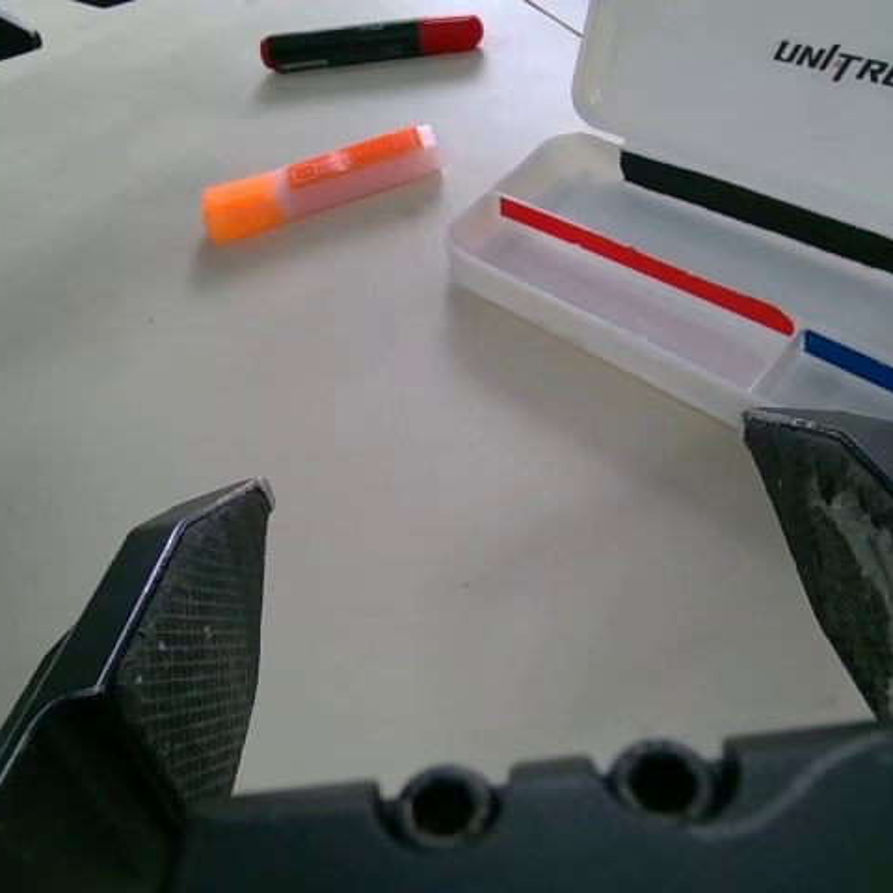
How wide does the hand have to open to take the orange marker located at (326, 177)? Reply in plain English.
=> For the orange marker located at (326, 177), the width is 22 mm.
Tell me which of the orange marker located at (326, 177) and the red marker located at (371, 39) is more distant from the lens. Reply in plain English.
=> Given the orange marker located at (326, 177) and the red marker located at (371, 39), the farther one from the lens is the red marker.
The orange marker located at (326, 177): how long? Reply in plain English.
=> The maximum extent of the orange marker located at (326, 177) is roughly 109 mm.
